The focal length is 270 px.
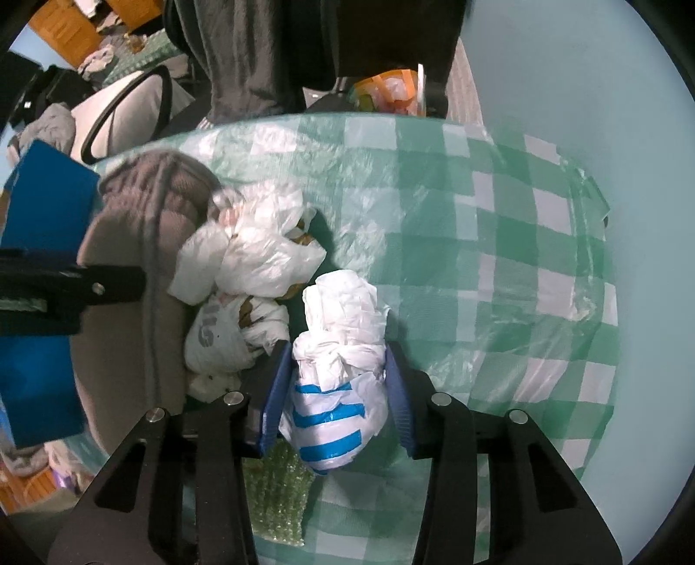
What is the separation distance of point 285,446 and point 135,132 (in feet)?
3.90

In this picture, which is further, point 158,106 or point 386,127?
point 158,106

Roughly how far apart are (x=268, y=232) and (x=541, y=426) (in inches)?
8.21

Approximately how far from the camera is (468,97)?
1.737ft

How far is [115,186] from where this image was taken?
112 millimetres

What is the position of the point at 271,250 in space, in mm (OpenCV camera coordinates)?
(-30, -15, 123)

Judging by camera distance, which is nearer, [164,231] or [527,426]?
[527,426]

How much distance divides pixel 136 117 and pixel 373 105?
0.92m

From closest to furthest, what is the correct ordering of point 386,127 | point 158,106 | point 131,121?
1. point 386,127
2. point 131,121
3. point 158,106

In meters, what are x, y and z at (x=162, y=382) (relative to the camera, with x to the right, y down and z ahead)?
(-0.091, 0.053, 0.113)

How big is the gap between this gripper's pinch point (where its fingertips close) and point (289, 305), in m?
0.04

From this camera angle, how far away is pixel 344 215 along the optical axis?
0.16m

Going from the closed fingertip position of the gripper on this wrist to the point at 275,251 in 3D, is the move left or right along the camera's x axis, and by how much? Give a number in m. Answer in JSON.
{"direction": "left", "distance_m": 0.029}

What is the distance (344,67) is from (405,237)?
1.00m

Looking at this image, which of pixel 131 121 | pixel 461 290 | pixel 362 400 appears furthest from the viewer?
pixel 131 121

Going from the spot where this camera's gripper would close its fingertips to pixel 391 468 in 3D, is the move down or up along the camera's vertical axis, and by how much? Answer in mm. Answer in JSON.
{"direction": "down", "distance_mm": 78}

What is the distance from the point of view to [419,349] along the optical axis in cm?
14.3

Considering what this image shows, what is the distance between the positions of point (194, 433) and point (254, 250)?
0.276ft

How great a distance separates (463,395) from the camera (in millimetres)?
134

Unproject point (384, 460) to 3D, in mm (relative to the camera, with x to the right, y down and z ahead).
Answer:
(29, 108, 134)

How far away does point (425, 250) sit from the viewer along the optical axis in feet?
0.49

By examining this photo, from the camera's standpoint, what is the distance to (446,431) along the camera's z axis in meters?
0.06

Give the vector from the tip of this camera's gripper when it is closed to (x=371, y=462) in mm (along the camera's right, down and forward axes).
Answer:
(20, 73, 6)

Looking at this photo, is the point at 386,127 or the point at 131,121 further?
the point at 131,121

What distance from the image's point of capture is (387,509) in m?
0.13

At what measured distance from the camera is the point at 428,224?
0.499 feet

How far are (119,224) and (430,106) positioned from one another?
979mm
